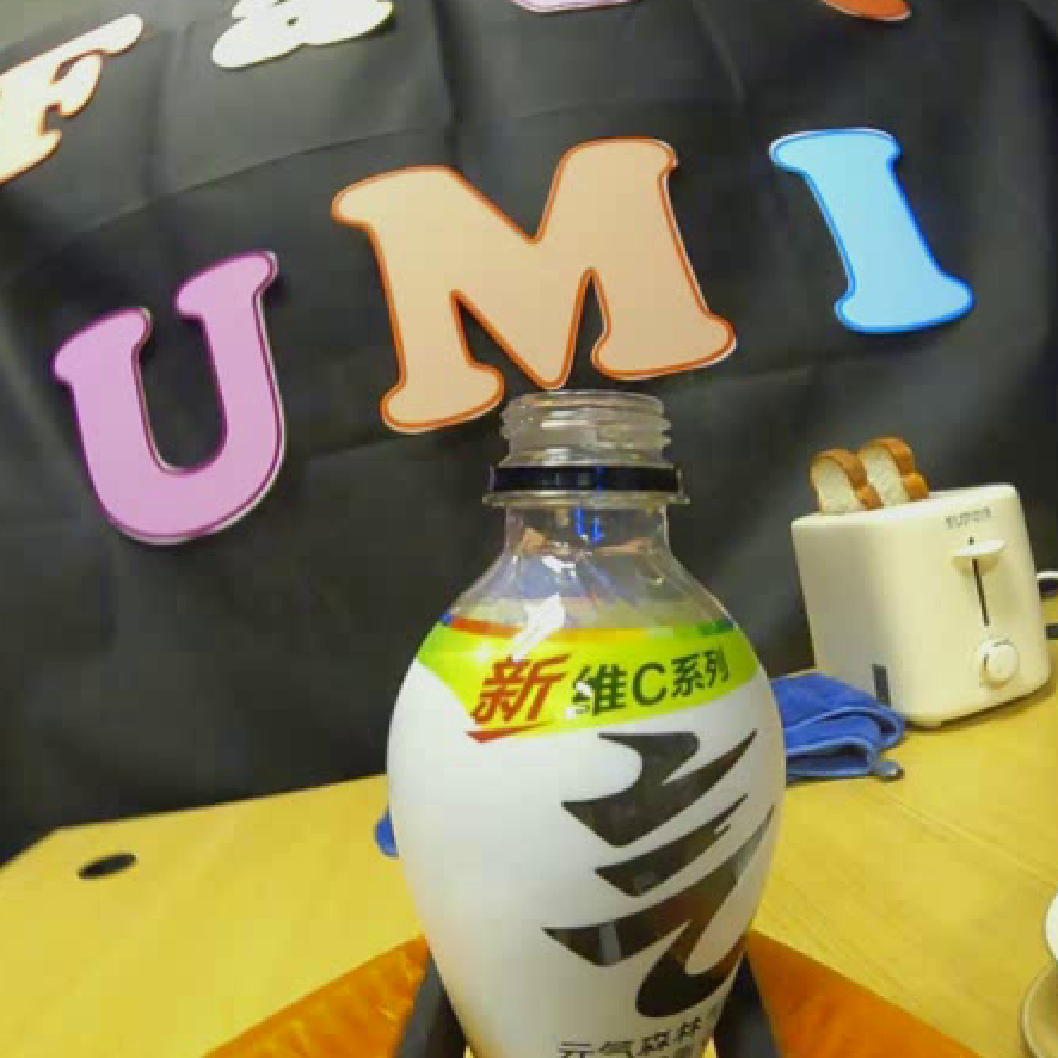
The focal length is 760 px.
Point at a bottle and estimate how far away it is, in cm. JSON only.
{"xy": [581, 746], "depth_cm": 8.4}
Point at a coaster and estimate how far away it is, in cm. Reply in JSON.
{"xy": [1047, 1016], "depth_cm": 16.4}
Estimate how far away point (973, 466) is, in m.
0.737
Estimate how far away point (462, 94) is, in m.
0.651
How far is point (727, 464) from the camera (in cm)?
72.9
